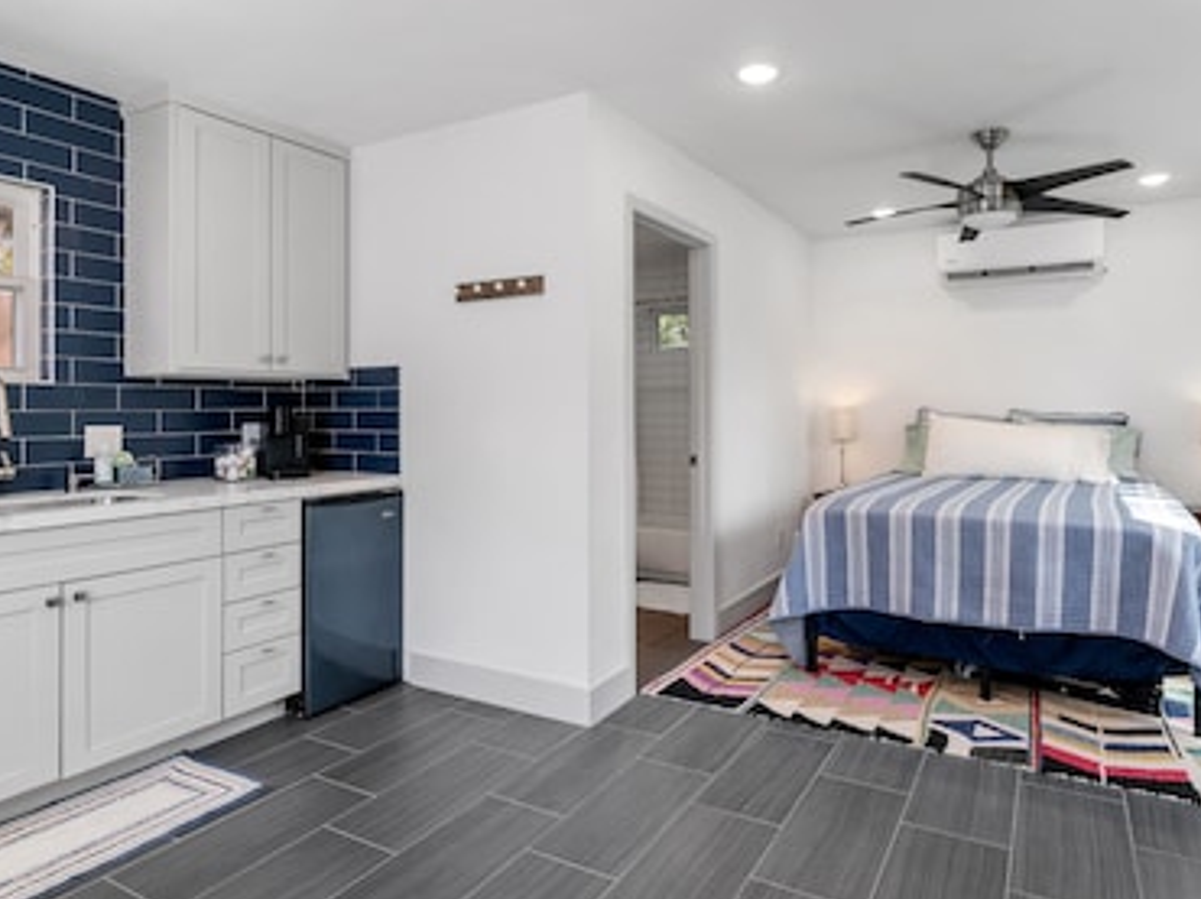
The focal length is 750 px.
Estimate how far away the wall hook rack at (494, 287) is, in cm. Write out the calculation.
Edge pixels: (454, 293), (545, 284)
Actual size ≈ 37.6 cm
Size in pixels = sqrt((545 - 454)^2 + (293 - 284)^2) = 91 px
Distance = focal length * actual size / size in pixels = 750 * 37.6 / 91 = 309.9 cm
